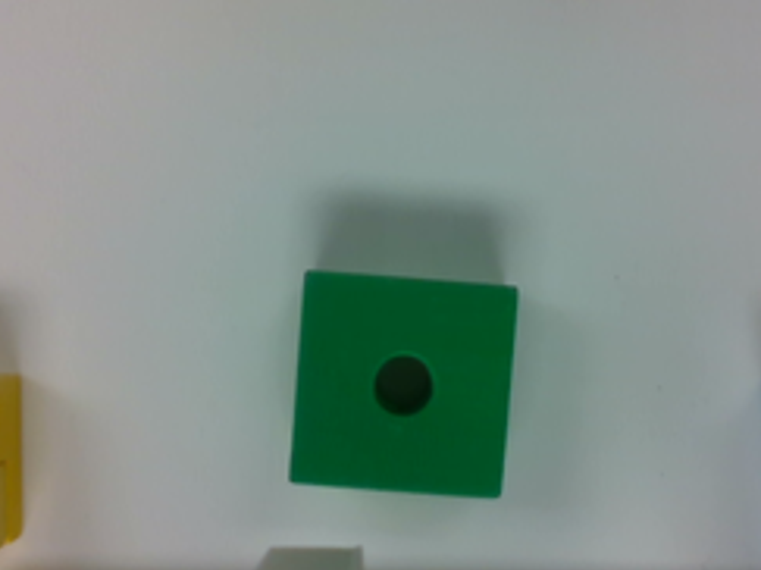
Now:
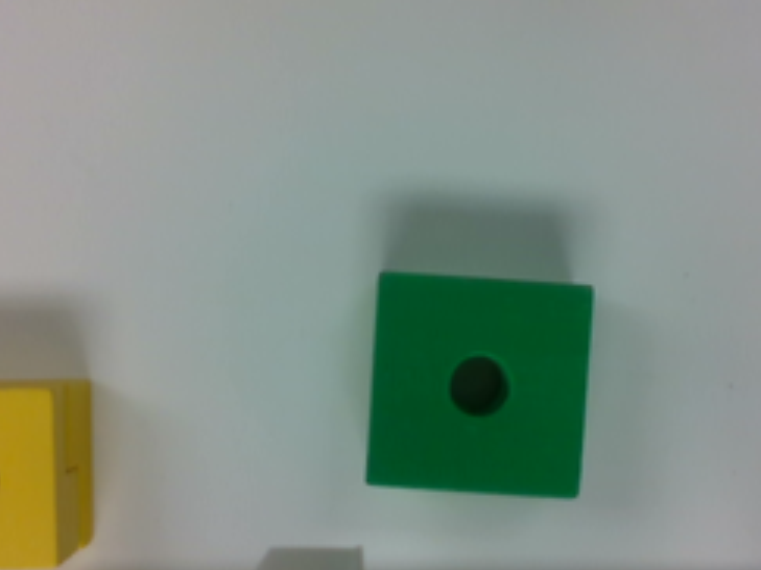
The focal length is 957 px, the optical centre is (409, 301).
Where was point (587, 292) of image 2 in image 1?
[512, 293]
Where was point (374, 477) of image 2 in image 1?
[297, 475]
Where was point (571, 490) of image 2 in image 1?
[494, 489]
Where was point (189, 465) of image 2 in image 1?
[119, 461]
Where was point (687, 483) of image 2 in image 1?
[615, 485]
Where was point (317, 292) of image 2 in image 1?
[250, 290]
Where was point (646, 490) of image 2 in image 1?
[575, 490]
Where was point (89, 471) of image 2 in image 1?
[17, 466]
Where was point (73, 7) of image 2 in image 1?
[8, 2]
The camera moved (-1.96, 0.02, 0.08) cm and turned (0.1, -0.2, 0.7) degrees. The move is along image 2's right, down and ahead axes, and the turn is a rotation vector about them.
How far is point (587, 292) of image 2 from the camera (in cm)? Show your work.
In image 1: (512, 293)
Lens distortion: small
Without the rotation = (512, 293) rotated by (-0.1, 0.2, -0.7) degrees = (515, 293)
Disparity in x = 515 - 587 = -72 px
Pixels from centre = 515 - 409 = 106 px
Depth = (focal length · move right - pixels from centre · move ahead) / disparity = (957 · (-1.96) - 106 · 0.08) / (-72) = (-1875.72 - 8.48) / (-72) = -1884.2 / (-72) = 26.2 cm
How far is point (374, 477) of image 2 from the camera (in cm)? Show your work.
In image 1: (297, 475)
Lens distortion: small
Without the rotation = (297, 475) rotated by (-0.1, 0.2, -0.7) degrees = (302, 478)
Disparity in x = 302 - 374 = -72 px
Pixels from centre = 302 - 409 = -107 px
Depth = (focal length · move right - pixels from centre · move ahead) / disparity = (957 · (-1.96) - (-107) · 0.08) / (-72) = (-1875.72 - (-8.56)) / (-72) = -1867.16 / (-72) = 25.9 cm
